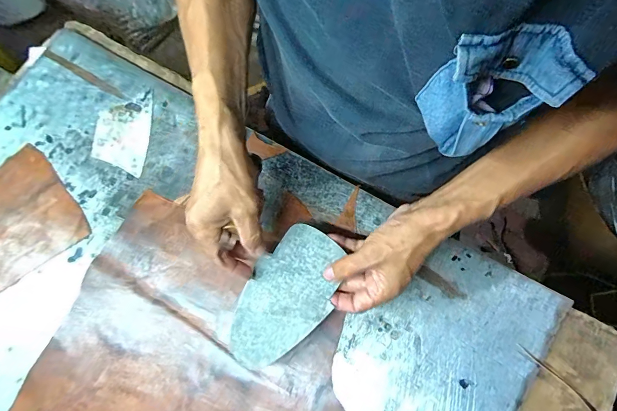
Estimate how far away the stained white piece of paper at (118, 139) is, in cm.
47.3
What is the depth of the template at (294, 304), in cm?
36.9
